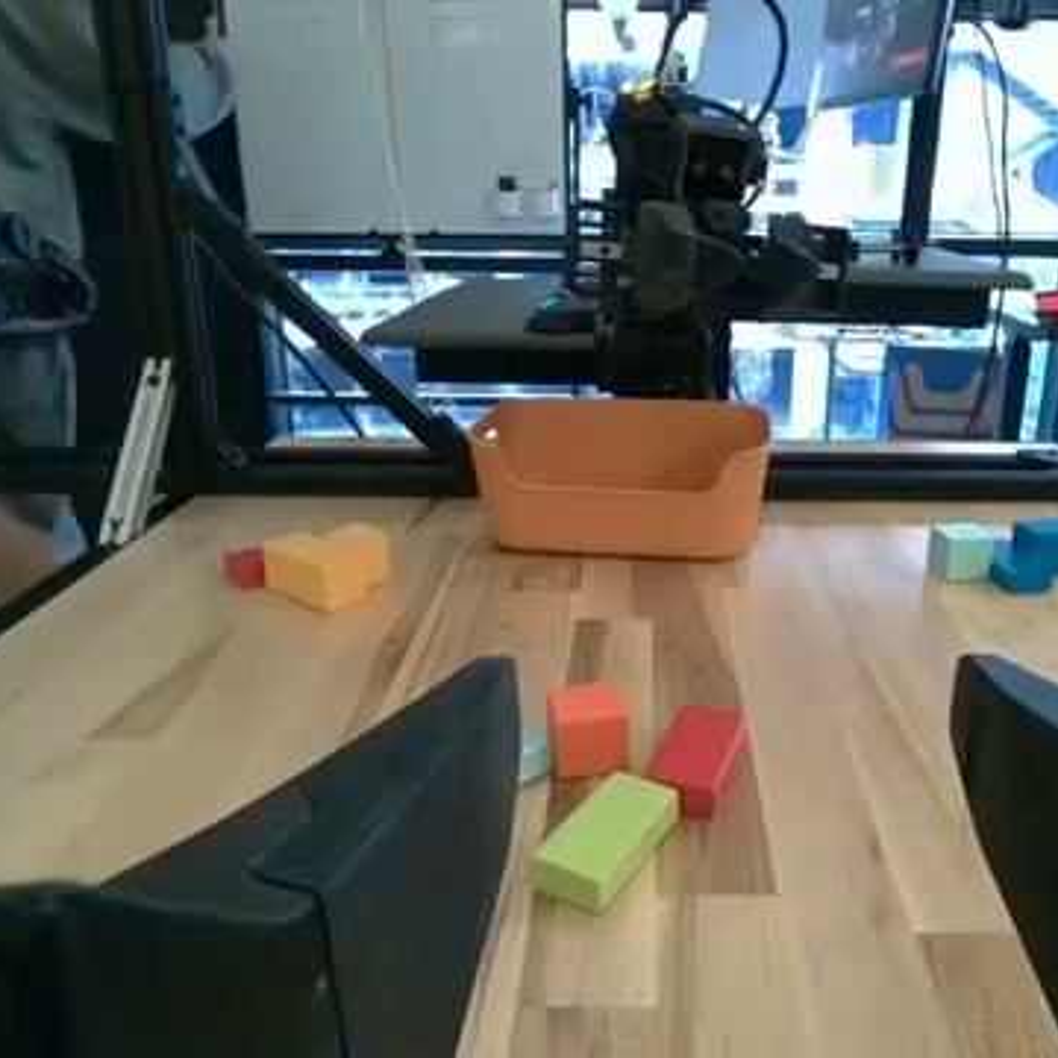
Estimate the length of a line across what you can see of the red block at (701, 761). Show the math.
Real size: about 3.2 cm
Edge pixels: (661, 744), (729, 773)
Apparent size = sqrt((729 - 661)^2 + (773 - 744)^2) = 74 px
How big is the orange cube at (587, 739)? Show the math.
Real size: about 3.8 cm
Edge pixels: (587, 686), (587, 777)
Apparent size = 777 - 686 = 91 px
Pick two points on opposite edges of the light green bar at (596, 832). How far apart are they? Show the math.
Real size: about 3.0 cm
Edge pixels: (574, 814), (635, 865)
Apparent size = sqrt((635 - 574)^2 + (865 - 814)^2) = 80 px
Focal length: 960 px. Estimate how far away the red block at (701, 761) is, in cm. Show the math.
Depth = focal length * real size / apparent size = 960 * 3.2 / 74 = 41.5 cm
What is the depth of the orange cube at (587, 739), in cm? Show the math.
Depth = focal length * real size / apparent size = 960 * 3.8 / 91 = 40.1 cm
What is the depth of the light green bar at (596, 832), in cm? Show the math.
Depth = focal length * real size / apparent size = 960 * 3.0 / 80 = 36.0 cm
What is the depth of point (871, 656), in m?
0.517
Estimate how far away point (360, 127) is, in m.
3.037
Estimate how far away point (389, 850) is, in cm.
6.8
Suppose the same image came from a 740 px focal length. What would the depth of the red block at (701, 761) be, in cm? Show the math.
Depth = focal length * real size / apparent size = 740 * 3.2 / 74 = 32.0 cm
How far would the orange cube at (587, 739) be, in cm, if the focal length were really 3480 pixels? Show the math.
Depth = focal length * real size / apparent size = 3480 * 3.8 / 91 = 145.3 cm
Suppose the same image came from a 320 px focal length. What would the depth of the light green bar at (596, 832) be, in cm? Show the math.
Depth = focal length * real size / apparent size = 320 * 3.0 / 80 = 12.0 cm
